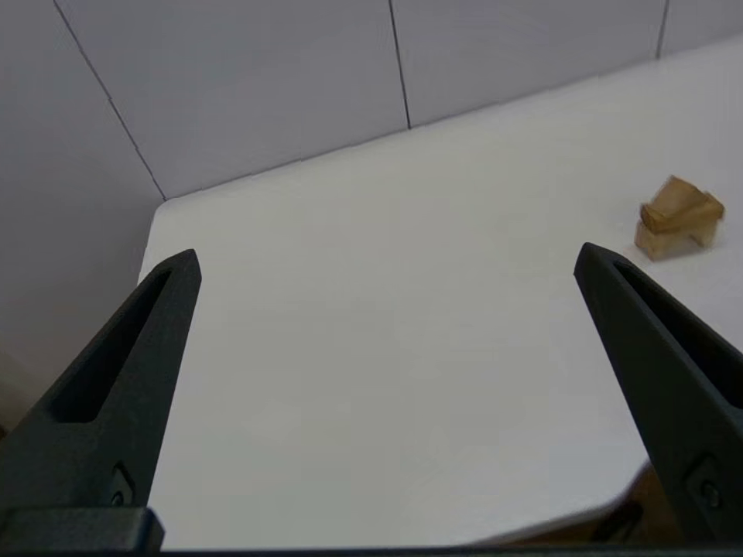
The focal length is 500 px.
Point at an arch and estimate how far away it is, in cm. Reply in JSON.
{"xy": [667, 240], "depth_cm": 46.0}
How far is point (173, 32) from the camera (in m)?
0.617
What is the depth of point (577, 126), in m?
0.678
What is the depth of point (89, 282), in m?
0.867
